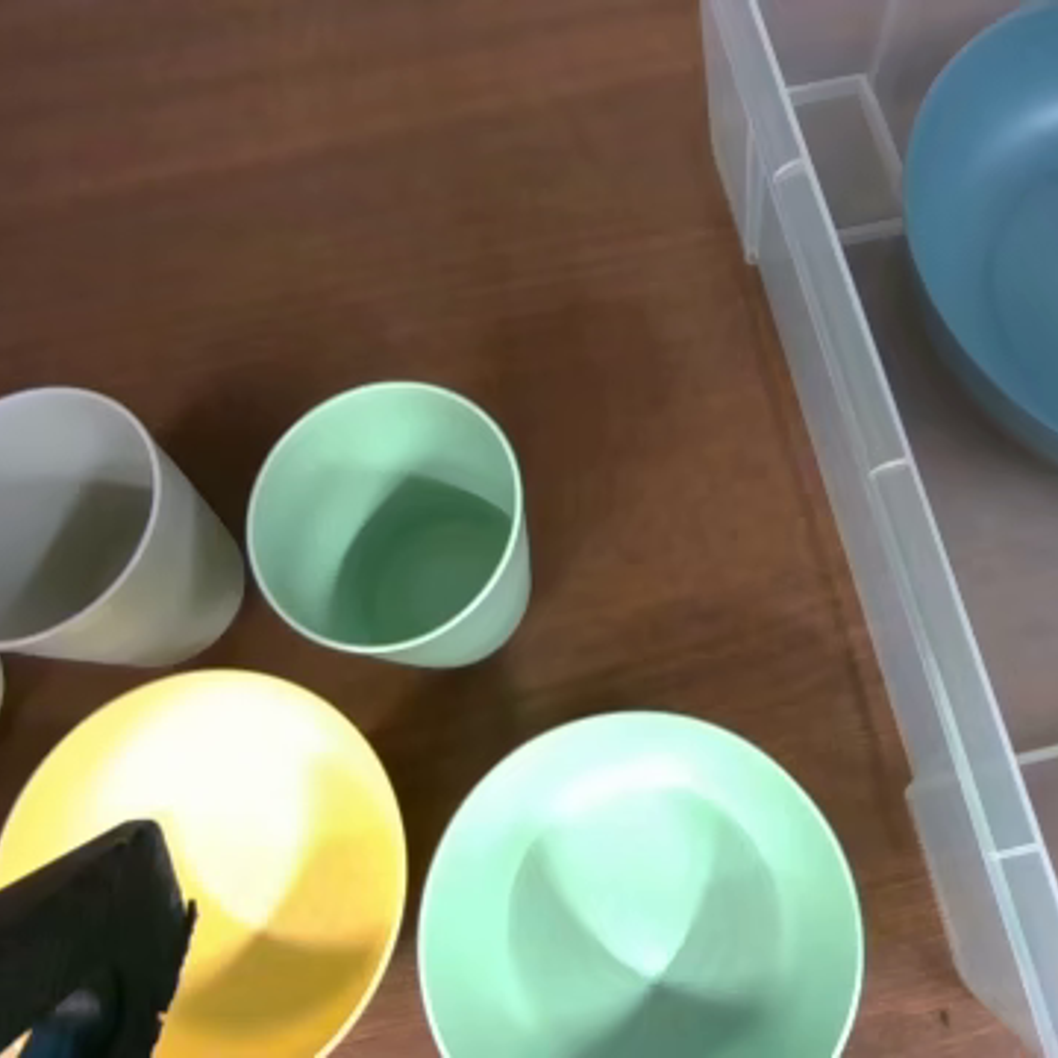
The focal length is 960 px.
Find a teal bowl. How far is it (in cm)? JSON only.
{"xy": [639, 900], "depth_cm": 30.2}
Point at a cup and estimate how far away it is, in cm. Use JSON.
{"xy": [386, 539], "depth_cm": 33.4}
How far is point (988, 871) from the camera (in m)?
0.185
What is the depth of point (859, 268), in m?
0.374
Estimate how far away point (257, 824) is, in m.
0.312
